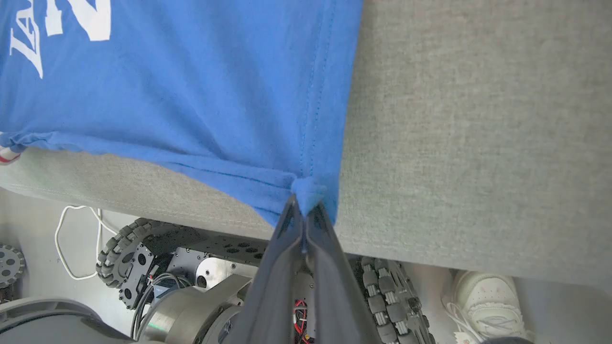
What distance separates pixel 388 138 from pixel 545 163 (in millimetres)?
67

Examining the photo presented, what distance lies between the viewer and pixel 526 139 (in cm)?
9.9

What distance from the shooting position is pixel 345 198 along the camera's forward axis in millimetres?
139

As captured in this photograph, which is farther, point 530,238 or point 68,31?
point 68,31

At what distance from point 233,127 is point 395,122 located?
0.091m

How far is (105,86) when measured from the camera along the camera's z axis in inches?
6.58

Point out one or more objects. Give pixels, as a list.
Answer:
- blue hem (308, 188)
- white shoe (487, 296)

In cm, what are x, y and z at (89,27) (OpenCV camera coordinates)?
(-15.5, -10.4, 16.3)

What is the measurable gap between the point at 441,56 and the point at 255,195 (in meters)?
0.117

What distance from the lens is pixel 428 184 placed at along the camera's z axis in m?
0.119

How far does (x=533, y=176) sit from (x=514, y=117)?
0.028 m

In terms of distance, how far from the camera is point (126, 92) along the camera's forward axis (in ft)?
0.530

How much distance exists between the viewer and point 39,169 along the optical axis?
24.6 cm

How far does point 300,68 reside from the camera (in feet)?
0.377

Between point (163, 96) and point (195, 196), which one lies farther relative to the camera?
point (195, 196)

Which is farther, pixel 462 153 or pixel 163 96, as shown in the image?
pixel 163 96

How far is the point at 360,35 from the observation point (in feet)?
0.362

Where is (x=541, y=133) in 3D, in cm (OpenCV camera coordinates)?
(10.2, -1.6, 9.7)
